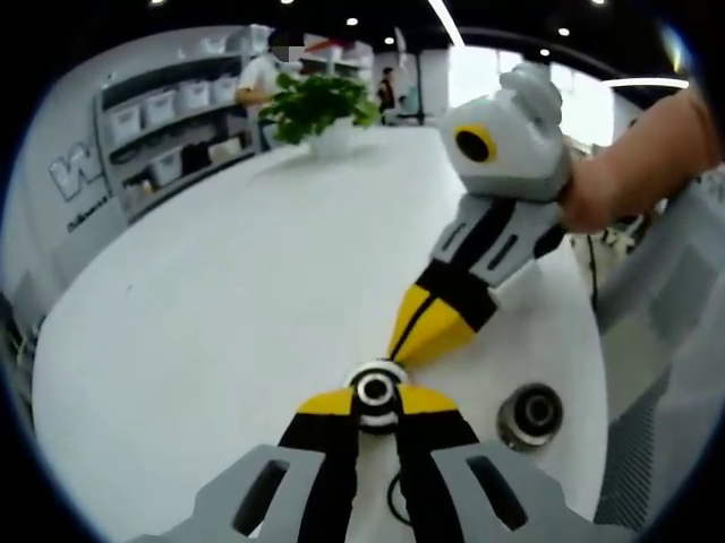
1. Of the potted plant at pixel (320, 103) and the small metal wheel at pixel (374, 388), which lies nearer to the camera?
small metal wheel
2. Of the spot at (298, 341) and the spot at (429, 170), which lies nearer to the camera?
spot at (298, 341)
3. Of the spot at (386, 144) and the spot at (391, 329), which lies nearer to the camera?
spot at (391, 329)
